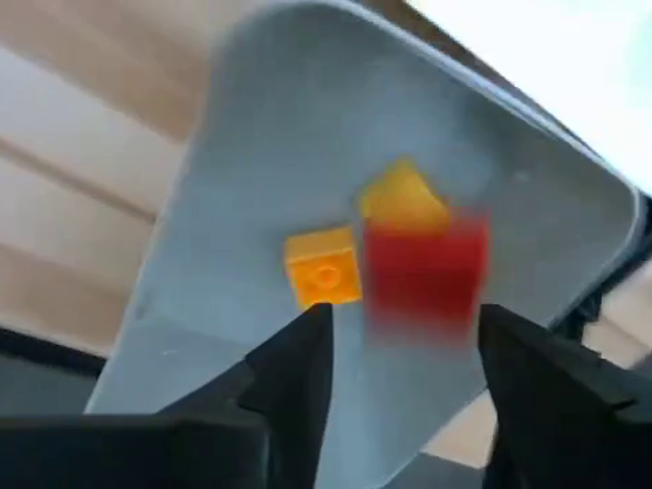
Operator: Is the spot at column 330, row 53 nearer the camera than the spot at column 446, row 360 is?
Robot: Yes.
Operator: If I'm looking through this camera, how far away is the spot at column 120, row 107? (in millimetres) Digits only.
Robot: 178
Operator: For the log: distance between the spot at column 186, row 158 and the spot at column 446, row 360? (in millimetres) Digits only.
Robot: 144
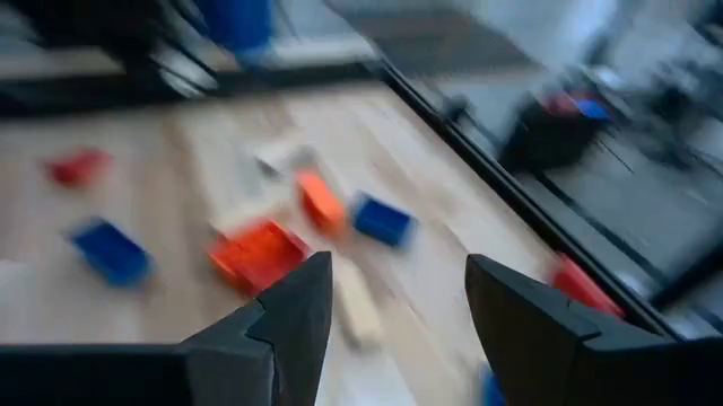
Operator: Is the spot at column 140, row 202 nearer the camera than the spot at column 215, row 73 is?
Robot: Yes.
Operator: If I'm looking through this camera, how far away is the spot at column 115, row 184? (in millimetres) Digits only.
Robot: 381
Operator: For the log: distance between the spot at column 377, row 134 and the spot at column 215, row 73? (in millimetres) Digits only.
Robot: 253
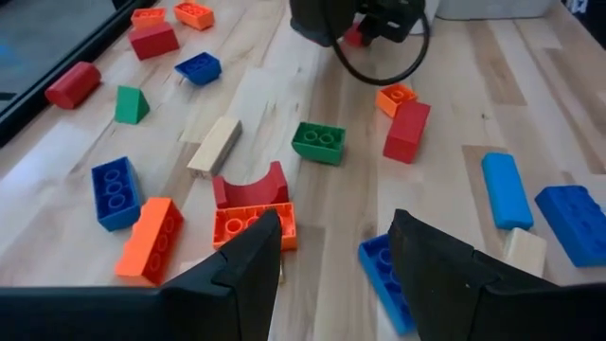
Operator: Is the spot at column 477, row 134 nearer the camera than the spot at column 169, row 237 is?
Robot: No.
Operator: If I'm looking through this camera, how far away is the spot at column 88, row 176? (in millimetres) Digits only.
Robot: 302
Operator: For the log: distance between the spot at column 169, row 237 and the spot at column 477, row 134? (in millimetres) Digits only.
Robot: 321
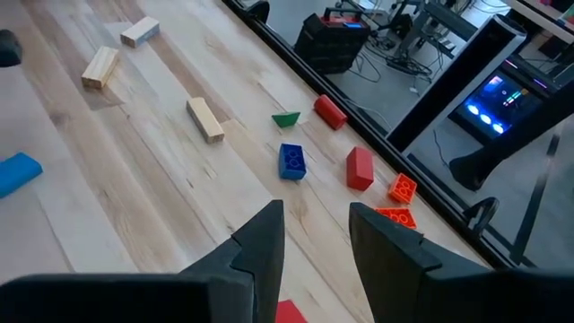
Operator: Is the spot at column 534, row 187 nearer the camera than the spot at column 548, row 261 is?
Robot: No.
Operator: If I'm looking through this camera, how far away is the spot at column 231, row 68? (in millimetres) Digits only.
Robot: 524
Operator: For the log: distance between the spot at column 336, row 266 and the spot at column 548, row 261? (in millimetres) Digits only.
Robot: 2160
